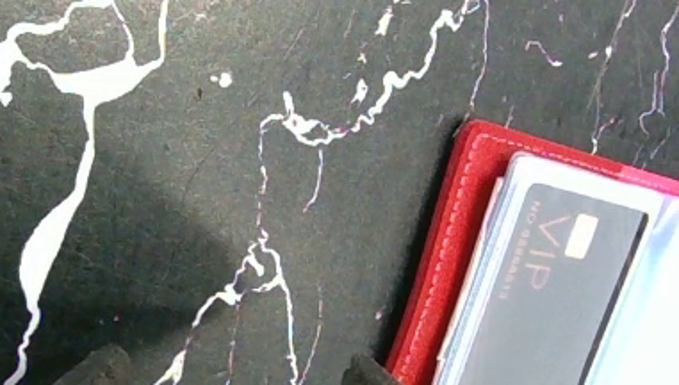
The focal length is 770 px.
what depth is pixel x=485, y=305 at
In centimetres, please. Number only. Answer: 18.8
What's the depth of the credit card near x=542, y=312 in this frame, in centimetres? Number only. Answer: 20.2
At what distance from the camera does pixel x=75, y=207 appear, in centimetres? Number only. Answer: 13.9
Pixel x=141, y=241 — depth, in centimetres? Number only. Answer: 14.8
the depth at pixel x=387, y=154, in centimetres? Number only. Answer: 17.6
Which would the camera see as farther away: pixel x=585, y=303 or pixel x=234, y=143? Answer: pixel x=585, y=303
